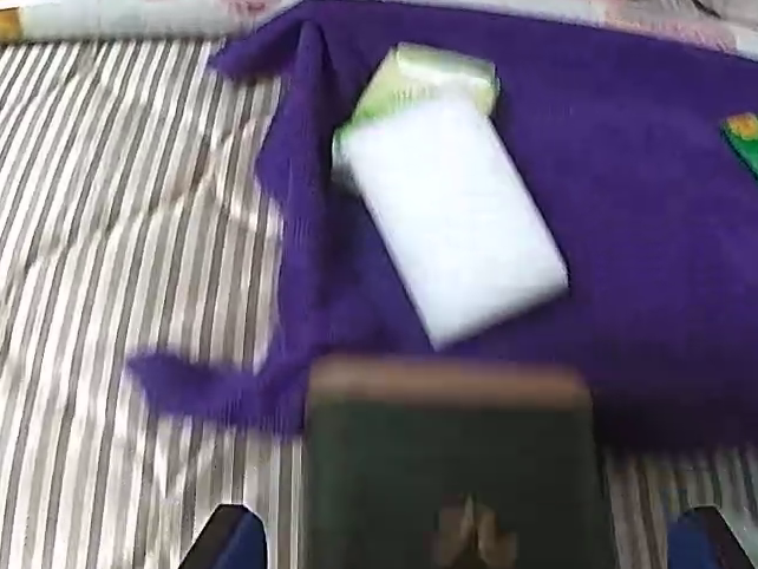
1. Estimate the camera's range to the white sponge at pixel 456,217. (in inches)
9.3 inches
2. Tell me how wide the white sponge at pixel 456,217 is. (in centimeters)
5.0 centimeters
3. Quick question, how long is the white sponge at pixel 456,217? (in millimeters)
80 millimeters
